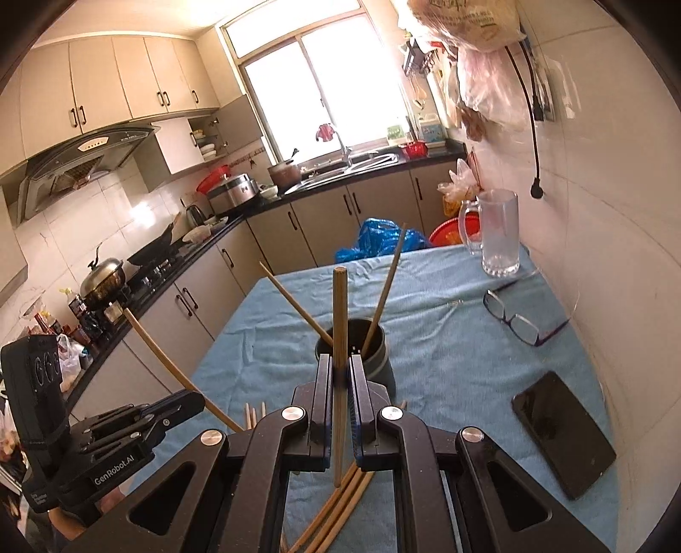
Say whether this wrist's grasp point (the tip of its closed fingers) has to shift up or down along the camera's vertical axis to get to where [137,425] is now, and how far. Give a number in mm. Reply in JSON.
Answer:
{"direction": "down", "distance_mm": 50}

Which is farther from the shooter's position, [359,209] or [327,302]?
[359,209]

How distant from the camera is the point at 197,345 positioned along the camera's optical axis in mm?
1153

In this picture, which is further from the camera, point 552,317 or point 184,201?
point 184,201

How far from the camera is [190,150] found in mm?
1432

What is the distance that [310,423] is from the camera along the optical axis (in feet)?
0.255

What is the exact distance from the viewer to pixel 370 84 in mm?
1454

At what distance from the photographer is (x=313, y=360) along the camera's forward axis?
0.423 metres

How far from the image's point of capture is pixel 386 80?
1409 mm

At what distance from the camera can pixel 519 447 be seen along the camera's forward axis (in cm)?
19.5

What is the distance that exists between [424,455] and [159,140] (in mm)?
1899

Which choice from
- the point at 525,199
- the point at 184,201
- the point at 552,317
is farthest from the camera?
the point at 184,201

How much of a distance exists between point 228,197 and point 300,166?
0.716 m

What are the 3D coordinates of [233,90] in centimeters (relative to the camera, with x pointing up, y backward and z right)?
(165.1, -152.4, -83.0)

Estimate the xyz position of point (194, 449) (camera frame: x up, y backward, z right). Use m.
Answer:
(-0.045, -0.058, -0.041)

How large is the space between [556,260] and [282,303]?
2.298 ft

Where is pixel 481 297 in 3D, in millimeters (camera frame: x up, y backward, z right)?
(-6, -404, 252)

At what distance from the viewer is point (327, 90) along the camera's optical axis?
5.067ft

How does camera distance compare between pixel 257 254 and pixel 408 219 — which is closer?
pixel 408 219

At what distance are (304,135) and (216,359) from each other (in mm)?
1905

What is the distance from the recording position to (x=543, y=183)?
45.3 centimetres

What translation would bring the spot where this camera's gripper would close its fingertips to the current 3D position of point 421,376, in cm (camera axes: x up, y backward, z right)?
(-7.6, -20.0, 11.5)

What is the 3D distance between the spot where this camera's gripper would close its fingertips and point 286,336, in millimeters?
382

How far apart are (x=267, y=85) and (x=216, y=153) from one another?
28.62 inches

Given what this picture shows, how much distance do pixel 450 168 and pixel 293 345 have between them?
1270 mm

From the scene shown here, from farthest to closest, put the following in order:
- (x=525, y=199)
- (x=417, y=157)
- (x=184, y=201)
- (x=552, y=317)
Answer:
1. (x=184, y=201)
2. (x=417, y=157)
3. (x=525, y=199)
4. (x=552, y=317)

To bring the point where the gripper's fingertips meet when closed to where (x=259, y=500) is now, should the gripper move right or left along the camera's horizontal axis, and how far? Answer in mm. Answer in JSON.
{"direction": "left", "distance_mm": 19}
